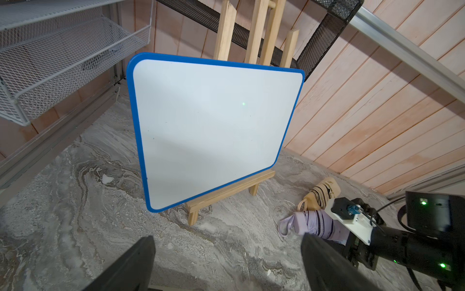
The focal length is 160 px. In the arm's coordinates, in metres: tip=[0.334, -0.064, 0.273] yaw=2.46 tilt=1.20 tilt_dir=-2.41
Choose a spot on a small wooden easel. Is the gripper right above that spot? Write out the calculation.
Small wooden easel: pixel (251, 183)
Spot straight below the gripper: (171, 276)
Error right in the image ≈ 0.119 m
Error up in the image ≈ 0.147 m
Image right, in the arm's axes = (cos(yaw), sin(yaw)) = (cos(2.46), sin(2.46)) = (-0.777, 0.630)
Image up, in the arm's axes = (-sin(yaw), cos(yaw)) = (-0.630, -0.777)
Move = error right × image right + error up × image up = 0.119 × (-0.777, 0.630) + 0.147 × (-0.630, -0.777) = (-0.185, -0.039) m
New position = tip + move = (0.334, -0.064) + (-0.185, -0.039) = (0.149, -0.103) m
Distance to move = √((-0.185)² + (-0.039)²) = 0.189 m
Lined up (within 0.02 m)? 0.189 ≥ 0.02, so no
